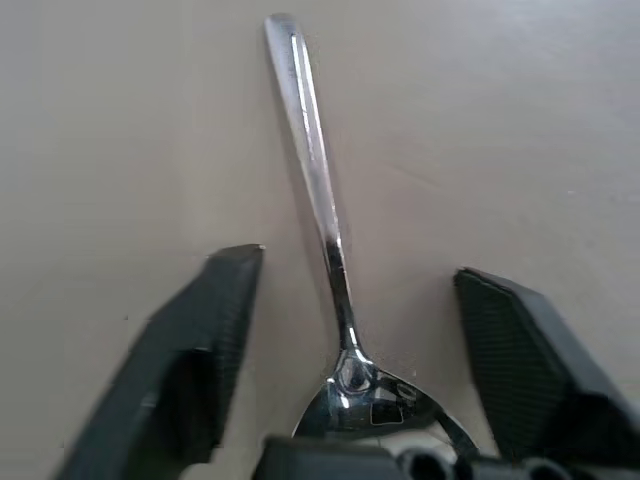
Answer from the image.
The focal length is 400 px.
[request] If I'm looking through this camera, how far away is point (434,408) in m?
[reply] 0.094 metres.
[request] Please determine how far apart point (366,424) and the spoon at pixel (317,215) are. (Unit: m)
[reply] 0.053 metres.
